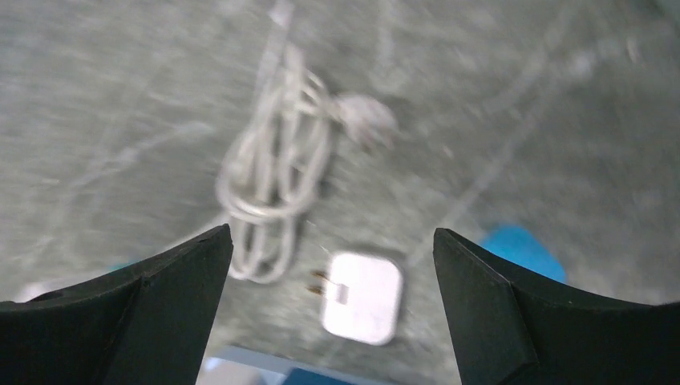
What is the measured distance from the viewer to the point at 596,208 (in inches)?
9.58

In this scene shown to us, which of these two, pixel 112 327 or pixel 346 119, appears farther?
pixel 346 119

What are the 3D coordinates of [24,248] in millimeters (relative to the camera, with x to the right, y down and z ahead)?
(-328, 58, 351)

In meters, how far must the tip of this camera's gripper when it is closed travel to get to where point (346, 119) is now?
0.123

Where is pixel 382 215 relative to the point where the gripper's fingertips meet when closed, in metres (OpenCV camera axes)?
(0.034, 0.001, 0.125)

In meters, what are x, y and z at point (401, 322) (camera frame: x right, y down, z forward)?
(0.043, 0.103, 0.272)

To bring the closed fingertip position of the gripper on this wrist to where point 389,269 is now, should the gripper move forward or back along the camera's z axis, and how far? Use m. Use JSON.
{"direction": "forward", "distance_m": 0.122}

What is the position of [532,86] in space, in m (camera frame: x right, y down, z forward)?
(0.135, -0.076, 0.252)

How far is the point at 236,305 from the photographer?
0.988 ft

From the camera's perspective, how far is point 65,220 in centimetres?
34.0

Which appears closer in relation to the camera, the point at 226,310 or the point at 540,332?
the point at 540,332

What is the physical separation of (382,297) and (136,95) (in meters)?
0.287

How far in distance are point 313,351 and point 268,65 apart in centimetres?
24.3

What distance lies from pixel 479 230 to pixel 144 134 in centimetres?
30.4

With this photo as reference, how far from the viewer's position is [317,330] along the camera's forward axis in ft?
0.937

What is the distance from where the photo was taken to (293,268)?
0.290m

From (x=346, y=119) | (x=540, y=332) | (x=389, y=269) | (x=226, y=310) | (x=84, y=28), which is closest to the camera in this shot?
(x=540, y=332)

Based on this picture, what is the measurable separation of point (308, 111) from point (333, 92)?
0.032 meters

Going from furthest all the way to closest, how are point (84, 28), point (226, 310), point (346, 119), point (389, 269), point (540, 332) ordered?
point (84, 28)
point (226, 310)
point (389, 269)
point (346, 119)
point (540, 332)

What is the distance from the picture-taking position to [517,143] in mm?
254

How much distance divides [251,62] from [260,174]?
0.346 ft

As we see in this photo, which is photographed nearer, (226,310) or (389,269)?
(389,269)

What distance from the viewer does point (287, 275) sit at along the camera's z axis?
0.956 ft

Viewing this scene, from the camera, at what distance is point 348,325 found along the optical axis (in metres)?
0.272

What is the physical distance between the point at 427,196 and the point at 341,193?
68 mm

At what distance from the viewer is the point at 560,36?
24.8cm

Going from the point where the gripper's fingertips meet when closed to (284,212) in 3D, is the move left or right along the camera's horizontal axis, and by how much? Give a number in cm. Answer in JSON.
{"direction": "left", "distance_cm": 4.0}
